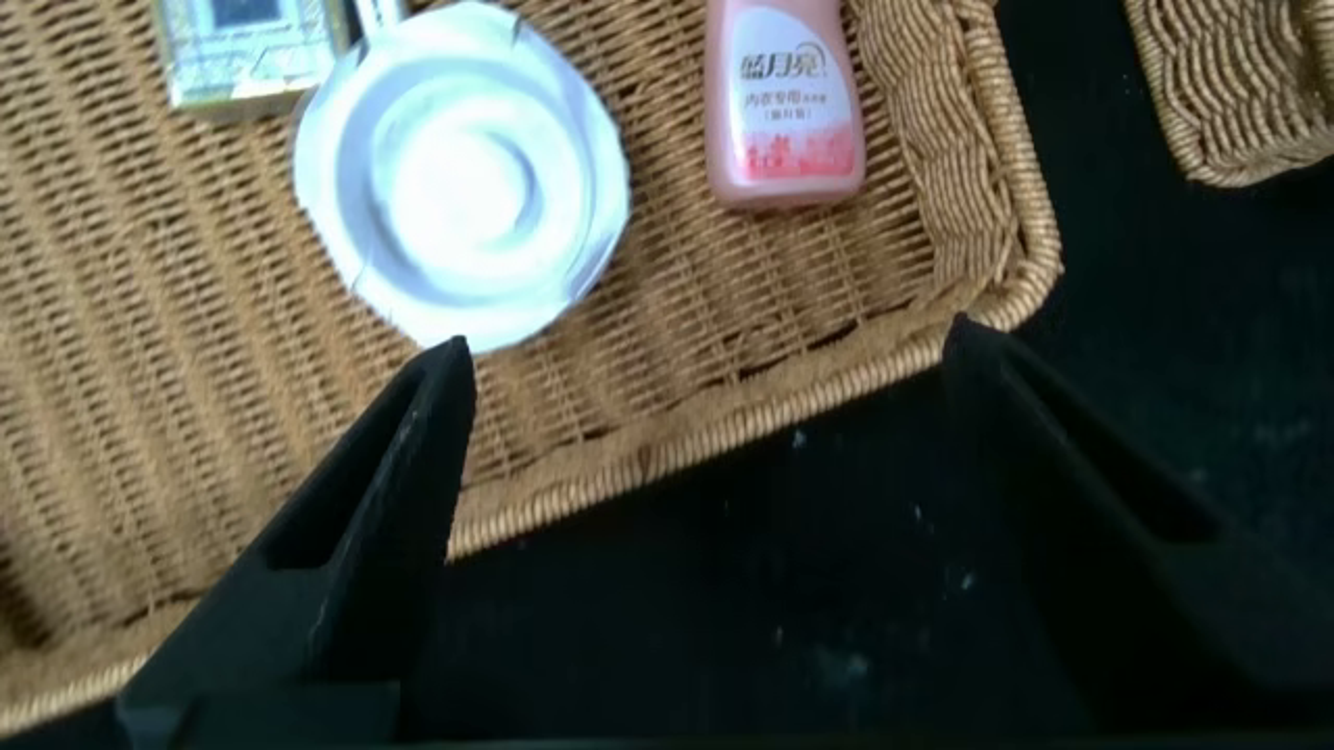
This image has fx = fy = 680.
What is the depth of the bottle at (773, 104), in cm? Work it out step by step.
True size ~ 5.1 cm
Opposite edges: (705, 104), (857, 104)
Size in pixels = 857 - 705 = 152 px
Distance = focal length * true size / size in pixels = 680 * 5.1 / 152 = 22.8 cm
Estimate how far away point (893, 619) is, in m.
0.271
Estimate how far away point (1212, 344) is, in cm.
26.6
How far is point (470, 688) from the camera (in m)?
0.269
